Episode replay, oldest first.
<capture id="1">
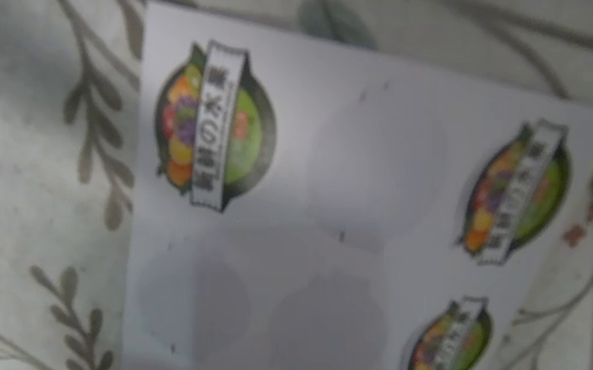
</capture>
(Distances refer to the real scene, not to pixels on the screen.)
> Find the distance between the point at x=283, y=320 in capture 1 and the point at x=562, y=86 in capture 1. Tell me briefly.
Close to 2 inches.
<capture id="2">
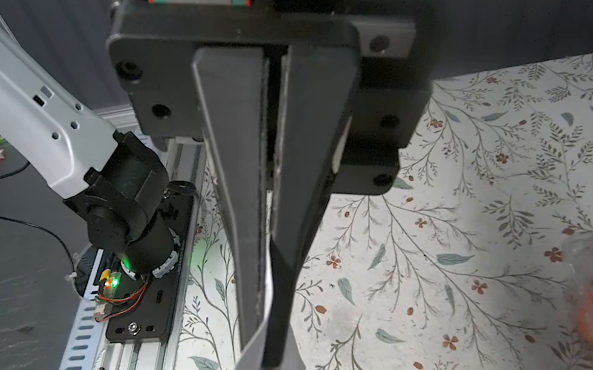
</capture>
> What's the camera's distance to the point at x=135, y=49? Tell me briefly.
Roughly 4 inches from the viewpoint.
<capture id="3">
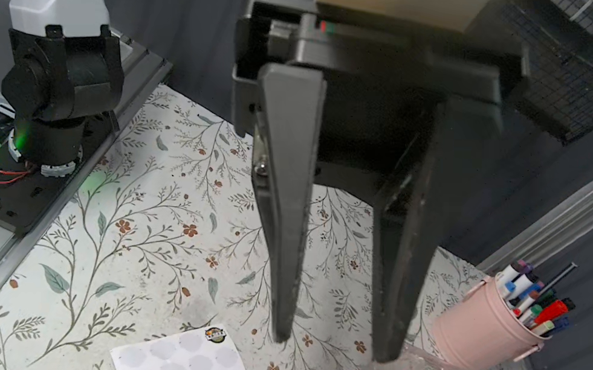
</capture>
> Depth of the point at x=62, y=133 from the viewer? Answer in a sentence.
It's about 16 inches away.
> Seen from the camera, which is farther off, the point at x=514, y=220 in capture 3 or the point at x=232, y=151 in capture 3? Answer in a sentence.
The point at x=514, y=220 in capture 3 is further away.
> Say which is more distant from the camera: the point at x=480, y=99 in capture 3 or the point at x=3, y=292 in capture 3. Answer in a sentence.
The point at x=3, y=292 in capture 3 lies farther out.
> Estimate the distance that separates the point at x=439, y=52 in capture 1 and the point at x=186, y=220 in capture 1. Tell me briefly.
Looks like 2 inches.
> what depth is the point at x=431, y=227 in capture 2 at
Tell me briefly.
Close to 17 inches.
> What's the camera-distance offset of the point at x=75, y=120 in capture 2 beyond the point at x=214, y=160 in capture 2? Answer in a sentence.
My estimate is 9 inches.
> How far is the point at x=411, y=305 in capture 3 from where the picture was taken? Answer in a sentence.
It's roughly 5 inches from the lens.
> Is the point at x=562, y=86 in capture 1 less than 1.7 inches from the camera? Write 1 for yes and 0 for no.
0
